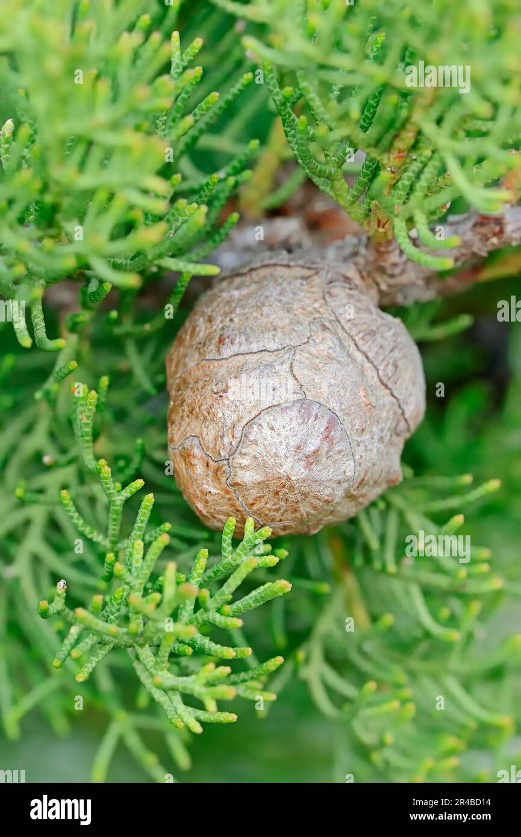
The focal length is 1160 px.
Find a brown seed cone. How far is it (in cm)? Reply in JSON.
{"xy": [290, 397], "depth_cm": 12.3}
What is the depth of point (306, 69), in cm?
11.3
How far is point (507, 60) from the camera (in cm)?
10.6
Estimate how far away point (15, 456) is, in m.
0.151
